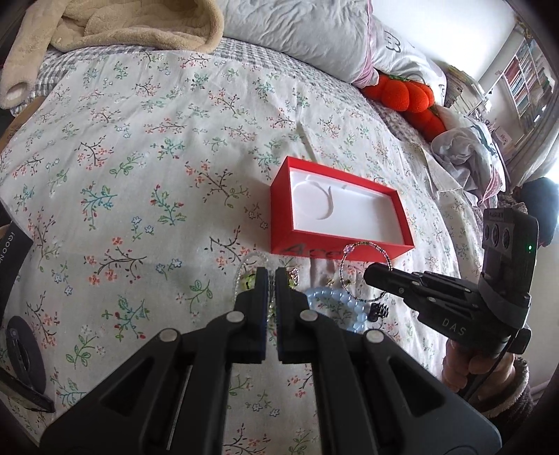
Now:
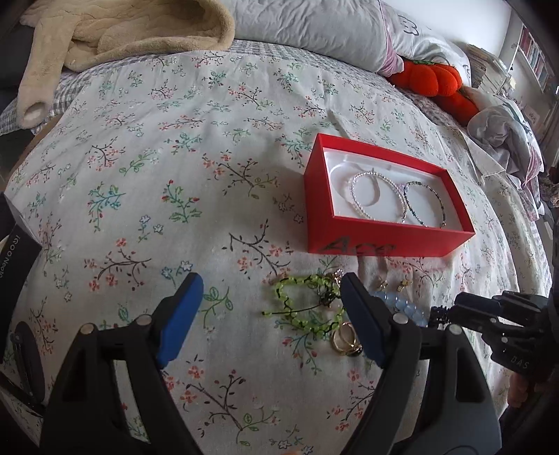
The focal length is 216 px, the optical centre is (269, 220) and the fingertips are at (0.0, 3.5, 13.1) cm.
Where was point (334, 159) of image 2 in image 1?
[298, 178]
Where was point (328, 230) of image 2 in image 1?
[287, 238]
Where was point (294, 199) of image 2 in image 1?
[261, 208]
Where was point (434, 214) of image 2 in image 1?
[380, 229]
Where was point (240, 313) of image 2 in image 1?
[218, 301]
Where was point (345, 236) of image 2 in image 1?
[301, 243]
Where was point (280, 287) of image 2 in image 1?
[249, 281]
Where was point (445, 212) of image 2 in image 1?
[390, 227]
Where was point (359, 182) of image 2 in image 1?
[317, 199]
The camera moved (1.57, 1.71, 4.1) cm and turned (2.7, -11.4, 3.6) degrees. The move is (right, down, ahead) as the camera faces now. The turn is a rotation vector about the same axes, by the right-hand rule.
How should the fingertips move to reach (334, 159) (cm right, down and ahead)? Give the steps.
In image 1: (298, 178)
Lens distortion: too large to triangulate
Depth by eye ~ 18.9 cm
Right of the camera ~ 6.1 cm
Down from the camera ~ -5.7 cm
From the fingertips = (right, down, depth) - fingertips = (6.1, -5.7, 18.9) - (0.0, 3.5, 13.1) = (6.1, -9.2, 5.8) cm
Between the fingers? no
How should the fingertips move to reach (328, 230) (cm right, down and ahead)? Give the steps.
In image 1: (287, 238)
Lens distortion: small
Without the rotation = (287, 238) rotated by (-2.7, 11.4, -3.6) degrees = (333, 247)
Parallax in y = 247 - 230 = 17 px
Pixels from centre = 247 - 220 = 27 px
Depth = (focal length * move down - pixels from centre * move ahead) / parallax = (216 * 1.71 - 27 * 4.1) / 17 = (369.36 - 110.7) / 17 = 258.66 / 17 = 15.2 cm
Right of the camera = (x - centre x) * depth / focal length = (328 - 269) * 15.2 / 216 = 4.2 cm
Down from the camera = (y - centre y) * depth / focal length = (230 - 220) * 15.2 / 216 = 0.7 cm
From the fingertips = (right, down, depth) - fingertips = (4.2, 0.7, 15.2) - (0.0, 3.5, 13.1) = (4.2, -2.8, 2.1) cm
Between the fingers? no
